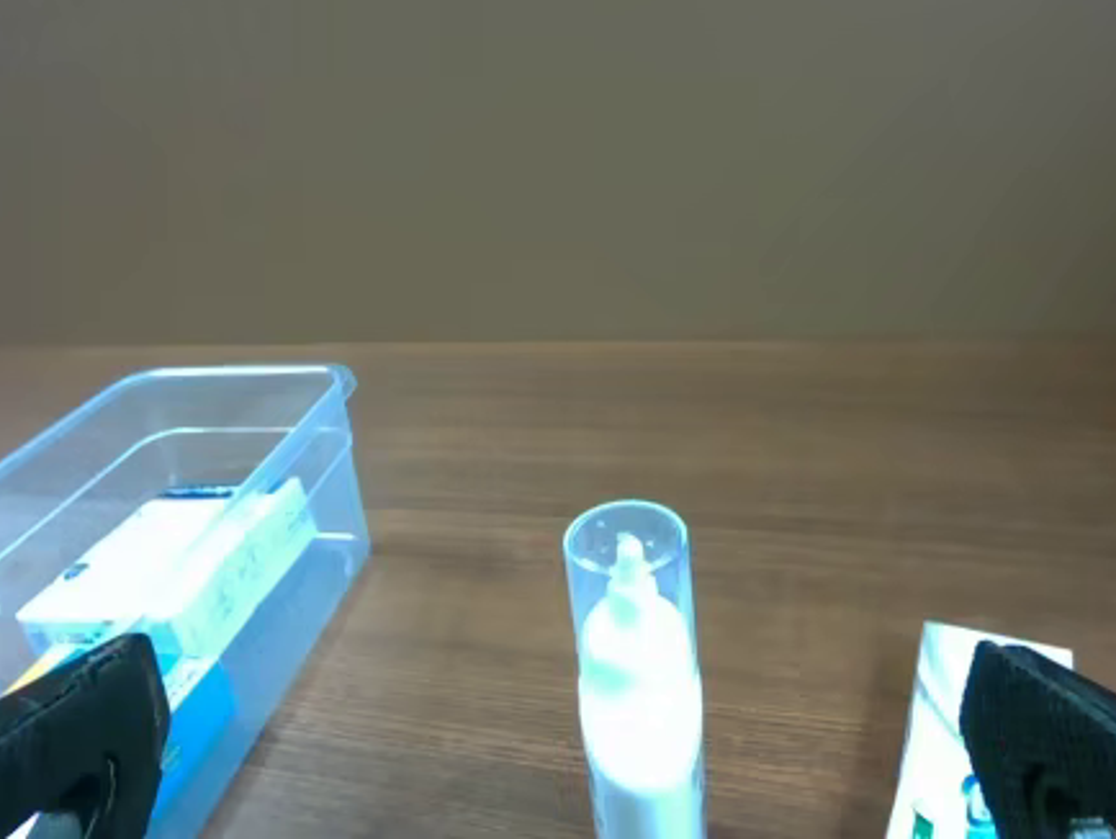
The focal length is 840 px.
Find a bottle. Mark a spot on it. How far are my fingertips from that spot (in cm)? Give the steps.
Where the fingertips would meet: pixel (584, 679), depth ~ 9.5 cm
Bottle: pixel (626, 539), depth ~ 19.5 cm
Forward = object depth - fingertip depth = 19.5 - 9.5 = 10.0 cm
Right of the fingertips ~ 0.9 cm
Down from the fingertips ~ 0.4 cm
Distance = sqrt(forward**2 + right**2 + down**2) = sqrt(10.0**2 + 0.9**2 + 0.4**2) = 10.0 cm
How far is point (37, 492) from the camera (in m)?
0.362
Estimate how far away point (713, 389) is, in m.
0.547
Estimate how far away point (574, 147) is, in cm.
57.0
